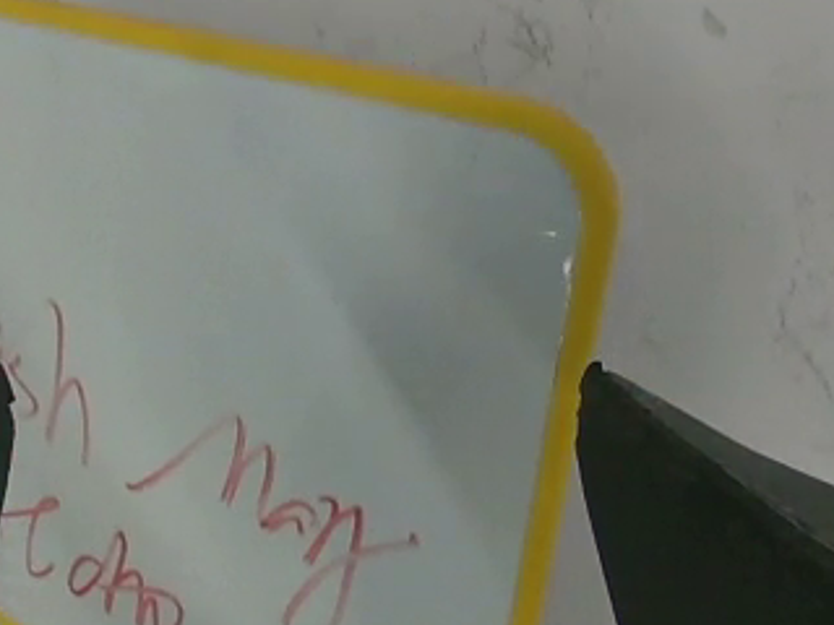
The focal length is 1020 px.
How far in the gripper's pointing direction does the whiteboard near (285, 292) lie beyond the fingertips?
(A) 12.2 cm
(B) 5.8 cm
B
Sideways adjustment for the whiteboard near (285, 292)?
left: 0.2 cm
